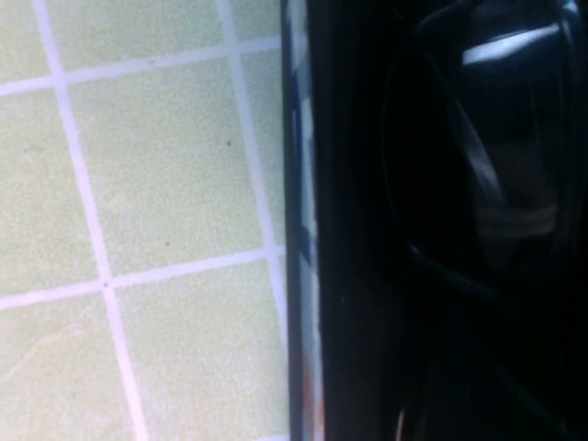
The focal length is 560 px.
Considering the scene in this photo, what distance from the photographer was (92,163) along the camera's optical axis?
0.423ft

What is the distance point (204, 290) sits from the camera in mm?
135

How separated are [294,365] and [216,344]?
0.02 meters

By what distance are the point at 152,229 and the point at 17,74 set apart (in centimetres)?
4.5

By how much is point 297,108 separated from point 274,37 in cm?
1.7

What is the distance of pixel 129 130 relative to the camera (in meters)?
0.13

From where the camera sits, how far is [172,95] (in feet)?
0.42

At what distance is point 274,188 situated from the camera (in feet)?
0.43

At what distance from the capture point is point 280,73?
0.422 feet

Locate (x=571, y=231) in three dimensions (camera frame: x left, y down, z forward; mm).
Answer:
(-66, 0, 134)

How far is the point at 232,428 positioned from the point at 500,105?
0.10 metres

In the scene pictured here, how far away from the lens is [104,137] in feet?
0.42

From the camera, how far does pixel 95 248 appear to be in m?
0.13

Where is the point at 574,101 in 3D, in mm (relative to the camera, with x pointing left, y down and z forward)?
(-66, -30, 131)

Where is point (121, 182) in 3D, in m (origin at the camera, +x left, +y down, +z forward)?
(0.040, -0.012, 0.130)

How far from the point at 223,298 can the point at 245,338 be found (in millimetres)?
12

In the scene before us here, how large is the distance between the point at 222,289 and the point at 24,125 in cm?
5.8

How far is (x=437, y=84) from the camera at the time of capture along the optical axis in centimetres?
12.8
